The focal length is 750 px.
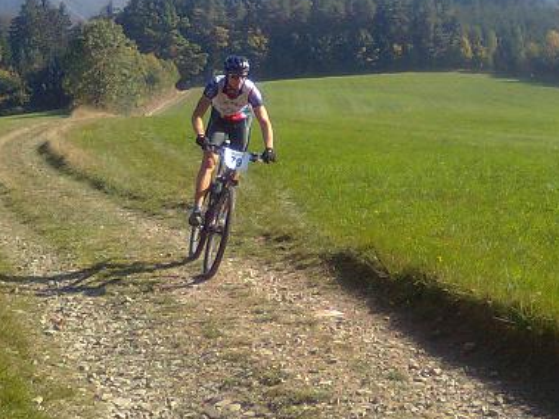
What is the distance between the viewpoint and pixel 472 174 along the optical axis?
18.2m

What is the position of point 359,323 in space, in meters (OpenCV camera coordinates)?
(0.80, 1.13, 7.51)

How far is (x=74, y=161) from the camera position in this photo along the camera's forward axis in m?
21.7

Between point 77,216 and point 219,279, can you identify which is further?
point 77,216

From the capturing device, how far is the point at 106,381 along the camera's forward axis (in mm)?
6358

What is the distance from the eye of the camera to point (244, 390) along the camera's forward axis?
19.5 ft

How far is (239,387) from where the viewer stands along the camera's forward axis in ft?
19.7

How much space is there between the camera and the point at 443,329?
7116 millimetres

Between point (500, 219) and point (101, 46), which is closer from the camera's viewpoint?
point (500, 219)

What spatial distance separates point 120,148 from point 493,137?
64.8 ft

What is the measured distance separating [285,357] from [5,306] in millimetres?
3417

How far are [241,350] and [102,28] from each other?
6904 cm

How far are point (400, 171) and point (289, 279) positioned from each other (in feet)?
32.1

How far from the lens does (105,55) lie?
7032 cm

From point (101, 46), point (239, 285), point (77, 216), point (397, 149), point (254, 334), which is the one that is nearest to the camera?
point (254, 334)

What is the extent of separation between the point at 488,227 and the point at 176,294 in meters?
4.86

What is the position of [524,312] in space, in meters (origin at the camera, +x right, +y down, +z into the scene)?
(2.18, 0.92, 6.52)

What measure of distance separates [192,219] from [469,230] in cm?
397

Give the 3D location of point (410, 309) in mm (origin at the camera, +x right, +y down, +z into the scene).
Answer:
(1369, 1037, 7774)

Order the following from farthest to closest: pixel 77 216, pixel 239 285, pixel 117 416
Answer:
pixel 77 216
pixel 239 285
pixel 117 416

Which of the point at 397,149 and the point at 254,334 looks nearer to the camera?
the point at 254,334

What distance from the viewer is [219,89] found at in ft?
32.1

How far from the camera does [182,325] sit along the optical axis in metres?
7.60
